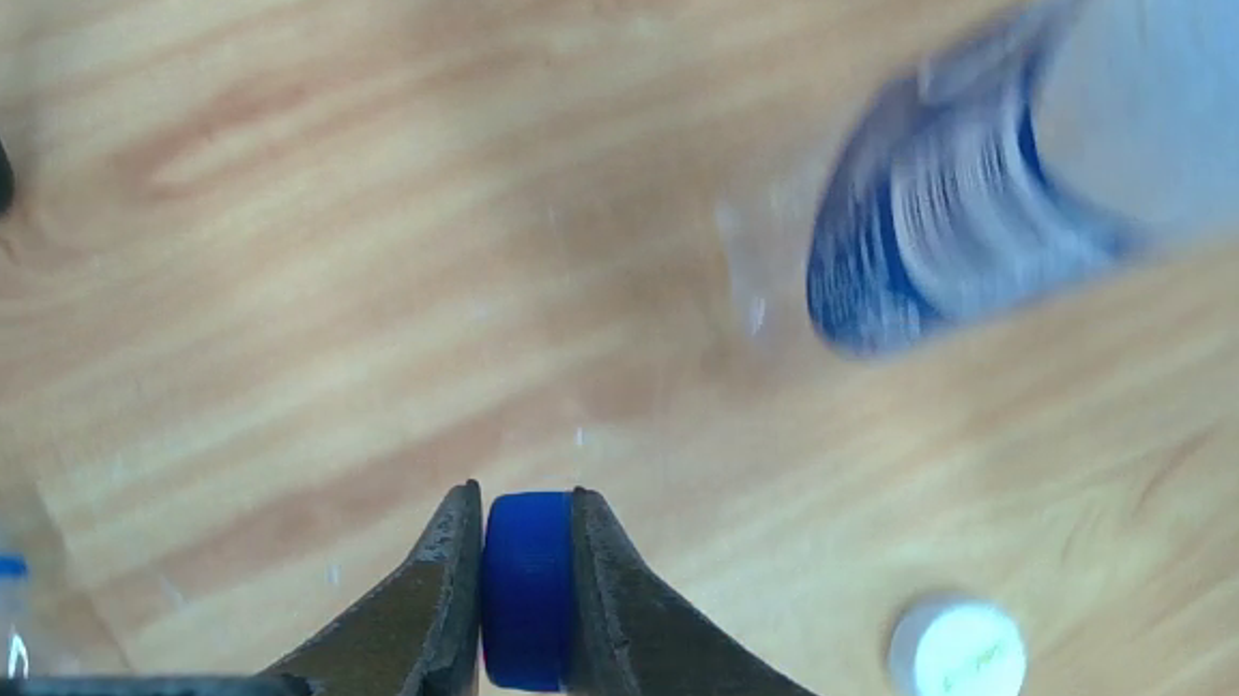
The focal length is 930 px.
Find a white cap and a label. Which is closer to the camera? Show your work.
White cap: at (954, 645), depth ~ 22.5 cm
Label: at (954, 237), depth ~ 12.4 cm
Compare the depths: 12.4 < 22.5
Answer: label
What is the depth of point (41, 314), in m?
0.22
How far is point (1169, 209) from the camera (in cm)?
9.8
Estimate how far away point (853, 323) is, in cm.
16.2
